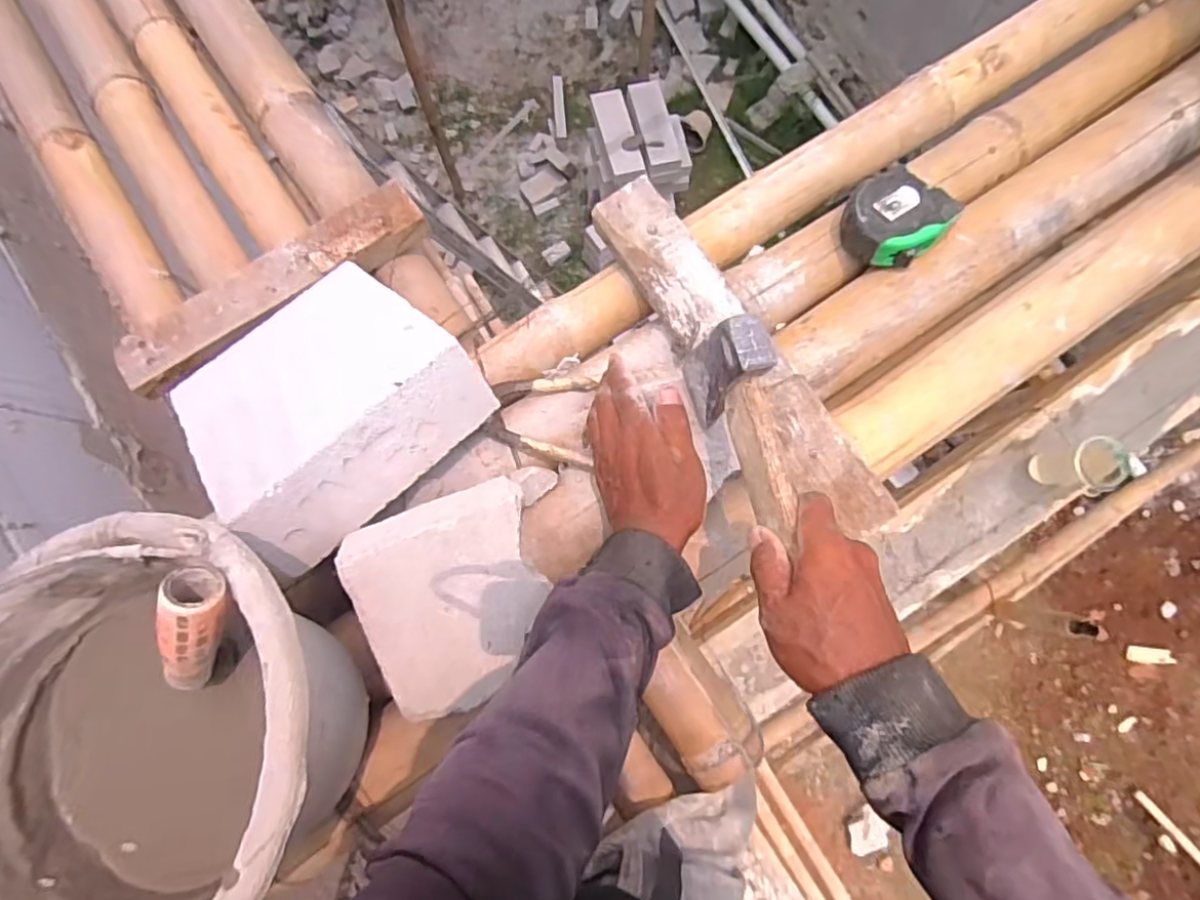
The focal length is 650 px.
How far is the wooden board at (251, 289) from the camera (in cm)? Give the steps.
Edges: (120, 373), (414, 207)
True size ≈ 32.2 cm
Size in pixels = √((414 - 120)² + (373 - 207)²) = 338 px
Depth = focal length · true size / size in pixels = 650 · 32.2 / 338 = 61.9 cm
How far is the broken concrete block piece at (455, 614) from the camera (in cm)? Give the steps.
Edges: (337, 575), (532, 495)
True size ≈ 15.0 cm
Size in pixels = √((532 - 337)² + (575 - 495)²) = 211 px
Depth = focal length · true size / size in pixels = 650 · 15.0 / 211 = 46.2 cm
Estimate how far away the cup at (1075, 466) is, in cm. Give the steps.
Edges: (1031, 479), (1130, 453)
True size ≈ 18.9 cm
Size in pixels = √((1130 - 1031)² + (479 - 453)²) = 102 px
Depth = focal length · true size / size in pixels = 650 · 18.9 / 102 = 120.4 cm
